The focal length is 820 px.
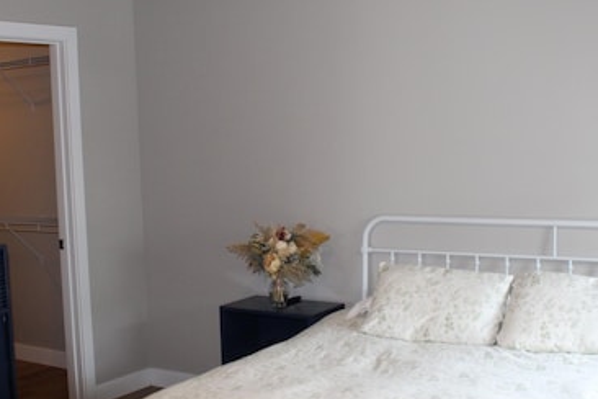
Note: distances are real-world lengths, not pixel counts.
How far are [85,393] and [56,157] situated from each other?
51.2 inches

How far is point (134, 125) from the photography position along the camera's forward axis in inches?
185

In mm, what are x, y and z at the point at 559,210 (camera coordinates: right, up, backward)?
(1100, -44, -3520)

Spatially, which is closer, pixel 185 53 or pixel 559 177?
pixel 559 177

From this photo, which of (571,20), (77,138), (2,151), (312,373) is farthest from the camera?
(2,151)

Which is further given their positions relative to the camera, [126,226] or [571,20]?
[126,226]

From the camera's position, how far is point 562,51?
11.4 feet

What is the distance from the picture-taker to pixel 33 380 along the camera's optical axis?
495 centimetres

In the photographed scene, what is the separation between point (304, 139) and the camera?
417 cm

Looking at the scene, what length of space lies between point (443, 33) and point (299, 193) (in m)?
1.08

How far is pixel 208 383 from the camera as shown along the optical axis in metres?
2.79

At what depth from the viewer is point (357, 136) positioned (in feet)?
13.2

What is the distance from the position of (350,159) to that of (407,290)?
844 mm

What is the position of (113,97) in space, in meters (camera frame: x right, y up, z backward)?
(-1.05, 0.58, -4.57)

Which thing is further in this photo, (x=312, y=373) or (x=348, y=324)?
(x=348, y=324)

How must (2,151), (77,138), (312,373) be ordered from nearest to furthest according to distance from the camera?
(312,373), (77,138), (2,151)

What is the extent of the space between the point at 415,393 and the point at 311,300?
1.57 meters

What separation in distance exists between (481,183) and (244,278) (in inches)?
55.7

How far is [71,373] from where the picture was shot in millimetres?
4489

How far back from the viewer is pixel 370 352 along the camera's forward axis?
315cm

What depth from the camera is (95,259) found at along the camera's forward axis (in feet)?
14.7

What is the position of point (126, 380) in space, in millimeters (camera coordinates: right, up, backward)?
(-993, -1040, -4676)

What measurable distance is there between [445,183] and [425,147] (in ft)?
0.63
